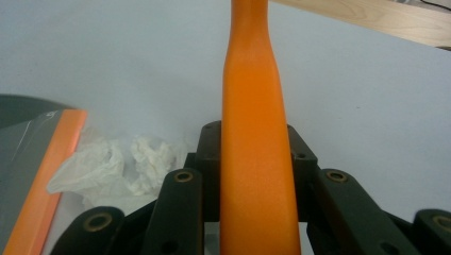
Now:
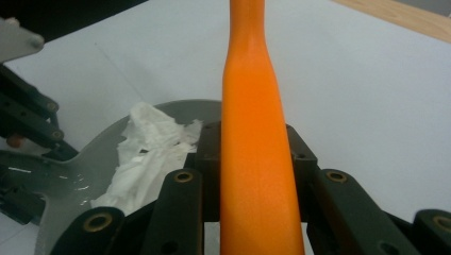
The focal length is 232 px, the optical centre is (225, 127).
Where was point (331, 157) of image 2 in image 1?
[132, 143]
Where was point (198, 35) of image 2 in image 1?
[17, 33]
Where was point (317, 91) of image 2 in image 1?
[135, 73]
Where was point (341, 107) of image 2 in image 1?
[157, 86]
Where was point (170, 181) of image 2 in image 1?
on the gripper
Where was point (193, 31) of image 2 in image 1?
[11, 29]
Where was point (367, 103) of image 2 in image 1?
[185, 76]
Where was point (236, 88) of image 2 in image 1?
moved
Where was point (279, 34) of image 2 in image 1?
[110, 18]
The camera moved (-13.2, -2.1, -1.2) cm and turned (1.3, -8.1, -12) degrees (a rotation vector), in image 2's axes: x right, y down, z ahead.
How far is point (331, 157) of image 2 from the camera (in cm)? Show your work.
Same point in image 1: (132, 143)
Lens distortion: small
Corrected for the turn = (132, 143) rotated by (-1.3, 8.1, 12) degrees = (166, 132)
Parallax in x = 166 - 331 = -165 px
Pixels from centre = 166 - 225 = -59 px
Depth = (focal length × move right - pixels from centre × move ahead) / parallax = (232 × (-13.2) - (-59) × (-1.2)) / (-165) = (-3062.4 - 70.8) / (-165) = -3133.2 / (-165) = 19.0 cm
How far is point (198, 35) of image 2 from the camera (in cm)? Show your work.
Same point in image 1: (17, 33)
Lens distortion: small
Corrected for the turn = (17, 33) rotated by (-1.3, 8.1, 12) degrees = (91, 14)
Parallax in x = 91 - 198 = -107 px
Pixels from centre = 91 - 225 = -134 px
Depth = (focal length × move right - pixels from centre × move ahead) / parallax = (232 × (-13.2) - (-134) × (-1.2)) / (-107) = (-3062.4 - 160.8) / (-107) = -3223.2 / (-107) = 30.1 cm
